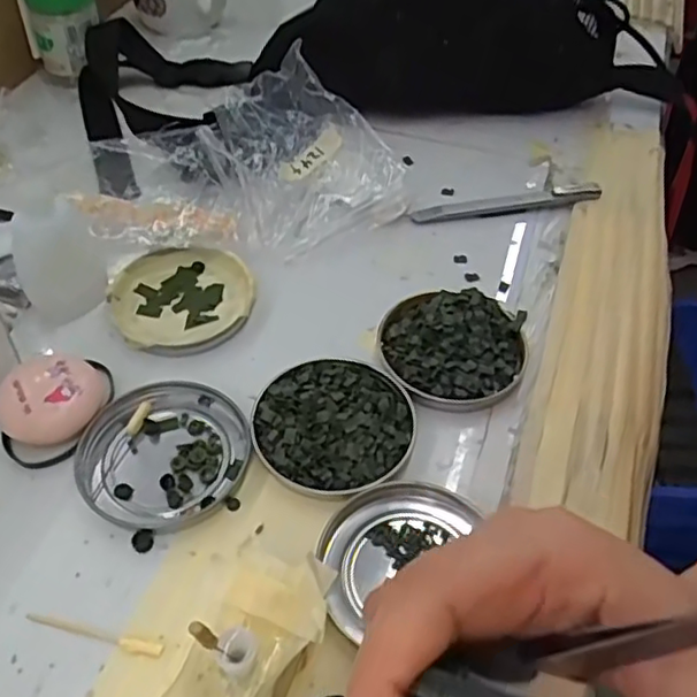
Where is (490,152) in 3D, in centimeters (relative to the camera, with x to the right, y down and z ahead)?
(10.3, -14.2, 51.1)

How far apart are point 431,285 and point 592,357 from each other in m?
0.103

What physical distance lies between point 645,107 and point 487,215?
195mm

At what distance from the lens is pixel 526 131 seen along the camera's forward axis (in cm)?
53.9

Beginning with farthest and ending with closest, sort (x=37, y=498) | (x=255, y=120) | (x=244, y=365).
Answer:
(x=255, y=120)
(x=244, y=365)
(x=37, y=498)

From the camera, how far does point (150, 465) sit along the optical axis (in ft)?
1.106

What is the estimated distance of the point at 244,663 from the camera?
9.53 inches

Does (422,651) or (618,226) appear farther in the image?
(618,226)

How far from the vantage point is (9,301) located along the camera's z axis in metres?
0.400

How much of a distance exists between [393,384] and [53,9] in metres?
0.391

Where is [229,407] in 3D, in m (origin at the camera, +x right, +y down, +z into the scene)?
(-0.060, 0.030, 0.355)

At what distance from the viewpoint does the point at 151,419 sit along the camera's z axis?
0.354m

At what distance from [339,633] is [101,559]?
109mm

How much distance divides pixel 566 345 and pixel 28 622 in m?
0.294

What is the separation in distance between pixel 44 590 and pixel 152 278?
188 mm

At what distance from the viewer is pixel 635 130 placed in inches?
21.09

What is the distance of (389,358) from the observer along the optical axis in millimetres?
373

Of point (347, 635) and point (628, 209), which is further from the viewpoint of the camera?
point (628, 209)

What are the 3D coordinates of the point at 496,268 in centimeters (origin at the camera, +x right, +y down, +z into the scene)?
(9.0, -4.9, 43.1)

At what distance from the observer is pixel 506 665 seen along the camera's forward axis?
16.1cm

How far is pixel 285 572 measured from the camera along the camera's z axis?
0.888ft

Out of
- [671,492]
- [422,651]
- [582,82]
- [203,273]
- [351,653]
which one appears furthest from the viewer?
[671,492]

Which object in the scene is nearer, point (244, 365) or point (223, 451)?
point (223, 451)
